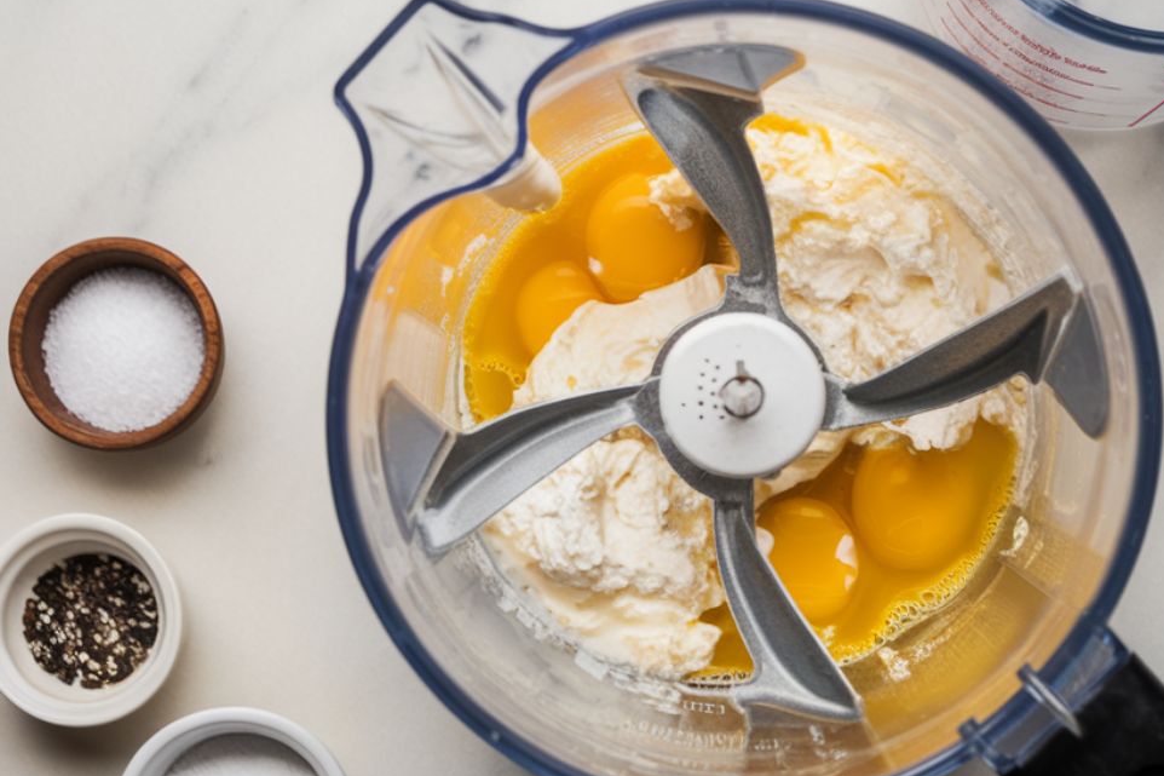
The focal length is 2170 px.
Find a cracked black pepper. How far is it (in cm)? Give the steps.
Position in the image: (90, 619)
Endpoints: (30, 648), (153, 590)
Span in pixels = sqrt((153 - 30)**2 + (648 - 590)**2) = 136 px
Real span ~ 4.0 cm
Depth = focal length * real span / span in pixels = 2170 * 4.0 / 136 = 63.8 cm
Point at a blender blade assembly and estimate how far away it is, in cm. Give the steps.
Position in the image: (733, 386)
Endpoints: (402, 521), (1070, 276)
Span in pixels = sqrt((1070 - 402)**2 + (521 - 276)**2) = 712 px
Real span ~ 19.1 cm
Depth = focal length * real span / span in pixels = 2170 * 19.1 / 712 = 58.2 cm
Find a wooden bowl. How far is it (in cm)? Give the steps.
Position in the image: (57, 289)
Endpoints: (30, 276), (197, 414)
Span in pixels = sqrt((197 - 30)**2 + (414 - 276)**2) = 217 px
Real span ~ 6.3 cm
Depth = focal length * real span / span in pixels = 2170 * 6.3 / 217 = 63.0 cm
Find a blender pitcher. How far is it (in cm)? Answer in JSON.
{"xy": [799, 712], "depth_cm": 59.2}
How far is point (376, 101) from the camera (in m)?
0.554
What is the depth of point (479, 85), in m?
0.554
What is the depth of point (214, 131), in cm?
64.8
